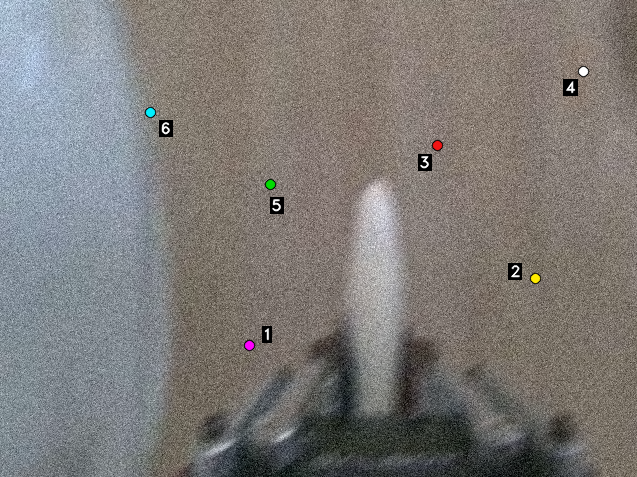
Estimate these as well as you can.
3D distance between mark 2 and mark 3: 4.2 in
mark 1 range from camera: 18.6 in
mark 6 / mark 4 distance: 14.9 in
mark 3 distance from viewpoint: 16.0 in
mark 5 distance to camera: 18.0 in
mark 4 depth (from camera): 14.4 in
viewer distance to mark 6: 19.5 in
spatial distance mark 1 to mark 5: 4.3 in
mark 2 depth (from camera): 15.1 in
